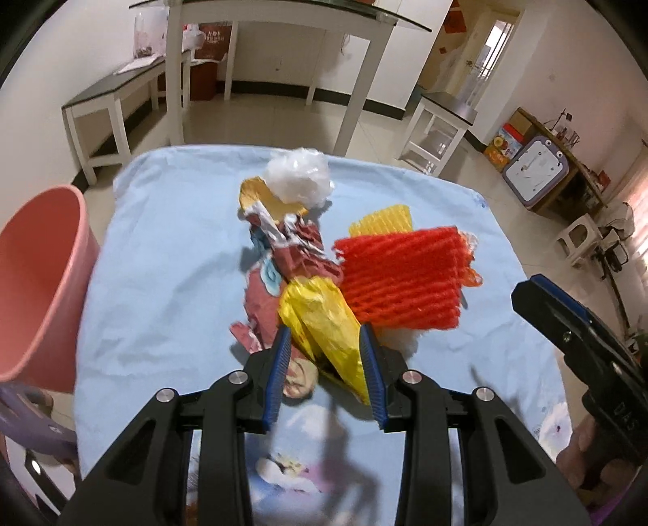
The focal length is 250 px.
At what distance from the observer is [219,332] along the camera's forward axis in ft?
0.53

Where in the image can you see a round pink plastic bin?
[37, 283]

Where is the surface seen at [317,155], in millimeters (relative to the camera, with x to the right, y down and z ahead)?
(-7, -102, 212)

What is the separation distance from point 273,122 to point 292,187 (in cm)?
135.6

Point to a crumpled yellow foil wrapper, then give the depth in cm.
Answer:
[324, 320], 14.1 cm

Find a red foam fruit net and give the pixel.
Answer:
(405, 279)

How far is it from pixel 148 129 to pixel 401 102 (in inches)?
75.28

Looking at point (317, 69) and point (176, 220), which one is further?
point (317, 69)

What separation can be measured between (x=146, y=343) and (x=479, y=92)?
10.984ft

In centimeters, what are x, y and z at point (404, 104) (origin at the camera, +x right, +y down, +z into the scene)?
(67.7, -138.0, 171.7)

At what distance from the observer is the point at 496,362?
197 mm

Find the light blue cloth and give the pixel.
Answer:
[162, 259]

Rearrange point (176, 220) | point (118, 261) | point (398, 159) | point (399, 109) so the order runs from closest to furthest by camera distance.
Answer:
point (118, 261), point (176, 220), point (398, 159), point (399, 109)

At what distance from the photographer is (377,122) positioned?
1.65m

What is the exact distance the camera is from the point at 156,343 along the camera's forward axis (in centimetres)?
14.1

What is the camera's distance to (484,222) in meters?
0.32

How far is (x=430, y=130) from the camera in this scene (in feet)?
6.09

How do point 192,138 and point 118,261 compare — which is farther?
point 192,138

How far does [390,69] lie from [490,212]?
71.73 inches

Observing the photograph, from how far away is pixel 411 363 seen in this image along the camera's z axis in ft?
0.60

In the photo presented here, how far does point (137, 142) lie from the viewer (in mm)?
949
